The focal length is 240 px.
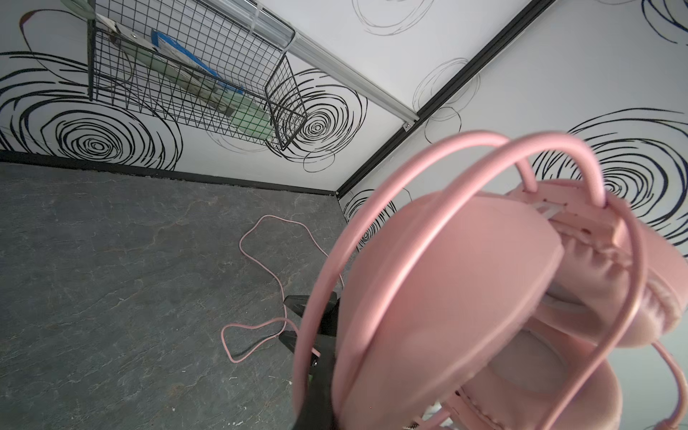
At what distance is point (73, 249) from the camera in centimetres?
42.5

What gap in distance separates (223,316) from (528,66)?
958mm

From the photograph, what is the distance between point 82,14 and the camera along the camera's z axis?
0.217 metres

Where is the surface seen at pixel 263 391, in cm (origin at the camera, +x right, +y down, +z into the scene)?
(-16.5, 34.4, 50.9)

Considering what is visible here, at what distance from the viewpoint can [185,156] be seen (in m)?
0.619

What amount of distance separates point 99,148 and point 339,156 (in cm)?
62.8

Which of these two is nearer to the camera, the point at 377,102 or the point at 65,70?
the point at 65,70

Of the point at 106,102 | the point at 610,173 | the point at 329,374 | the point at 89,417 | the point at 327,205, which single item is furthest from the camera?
the point at 327,205

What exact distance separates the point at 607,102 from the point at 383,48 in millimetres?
514

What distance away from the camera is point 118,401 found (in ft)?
1.230

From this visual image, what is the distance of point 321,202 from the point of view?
3.070ft

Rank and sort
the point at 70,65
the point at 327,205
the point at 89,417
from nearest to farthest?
the point at 89,417 < the point at 70,65 < the point at 327,205

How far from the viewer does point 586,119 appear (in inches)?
21.94

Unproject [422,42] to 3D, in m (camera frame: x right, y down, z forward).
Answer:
(0.200, -0.407, 0.592)

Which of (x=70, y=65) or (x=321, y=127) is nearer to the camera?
(x=70, y=65)

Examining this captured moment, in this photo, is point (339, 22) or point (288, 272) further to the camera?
point (288, 272)

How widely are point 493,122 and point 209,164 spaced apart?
32.10 inches

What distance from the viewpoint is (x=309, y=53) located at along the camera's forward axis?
48.2 centimetres

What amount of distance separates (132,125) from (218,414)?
572 mm

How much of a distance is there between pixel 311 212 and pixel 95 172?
0.555 meters

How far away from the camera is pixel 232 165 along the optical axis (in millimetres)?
708

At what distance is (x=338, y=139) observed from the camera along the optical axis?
31.23 inches

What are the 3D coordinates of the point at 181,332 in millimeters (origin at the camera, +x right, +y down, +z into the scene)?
(-312, 208, 468)
